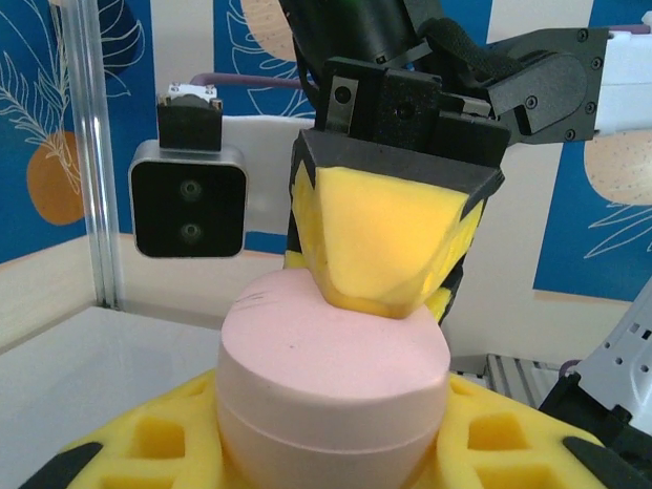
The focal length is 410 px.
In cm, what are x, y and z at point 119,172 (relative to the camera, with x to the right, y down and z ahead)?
(-38.6, -13.4, 76.4)

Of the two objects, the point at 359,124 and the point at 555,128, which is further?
the point at 555,128

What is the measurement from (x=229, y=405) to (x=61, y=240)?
0.799 meters

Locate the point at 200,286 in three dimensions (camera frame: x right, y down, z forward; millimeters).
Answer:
(-241, 81, 790)

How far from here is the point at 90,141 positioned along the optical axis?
73.3 centimetres

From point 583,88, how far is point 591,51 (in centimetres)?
2.7

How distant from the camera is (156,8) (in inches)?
26.19

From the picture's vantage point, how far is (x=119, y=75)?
2.336ft

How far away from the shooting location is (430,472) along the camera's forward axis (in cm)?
6.1

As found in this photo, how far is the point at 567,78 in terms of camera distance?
0.636ft

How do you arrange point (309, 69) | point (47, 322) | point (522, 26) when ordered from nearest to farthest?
point (309, 69) → point (522, 26) → point (47, 322)

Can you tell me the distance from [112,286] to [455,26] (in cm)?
81.2

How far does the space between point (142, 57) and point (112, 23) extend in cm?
7.3

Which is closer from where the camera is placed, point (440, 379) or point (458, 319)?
point (440, 379)

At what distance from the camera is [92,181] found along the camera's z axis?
29.66 inches

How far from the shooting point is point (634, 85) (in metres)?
0.222

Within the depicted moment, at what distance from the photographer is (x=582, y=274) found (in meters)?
0.620
